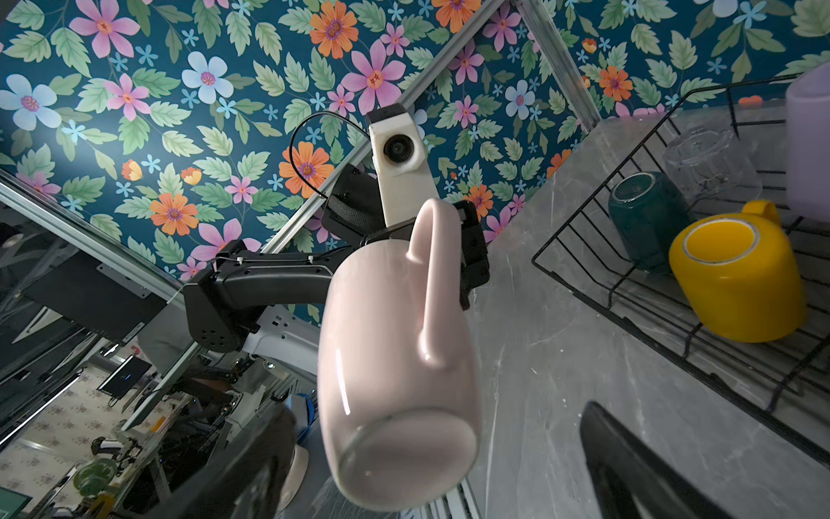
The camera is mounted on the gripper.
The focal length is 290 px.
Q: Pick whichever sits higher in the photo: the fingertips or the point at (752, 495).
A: The fingertips
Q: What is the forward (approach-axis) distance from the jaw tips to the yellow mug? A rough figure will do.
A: 16 cm
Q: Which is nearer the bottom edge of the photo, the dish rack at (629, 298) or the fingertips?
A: The fingertips
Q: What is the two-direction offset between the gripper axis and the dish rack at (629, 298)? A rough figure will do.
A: Right by 29 cm / down by 16 cm
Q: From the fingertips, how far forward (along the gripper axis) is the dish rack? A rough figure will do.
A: 29 cm
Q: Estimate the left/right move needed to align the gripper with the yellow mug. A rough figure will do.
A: Right by 26 cm
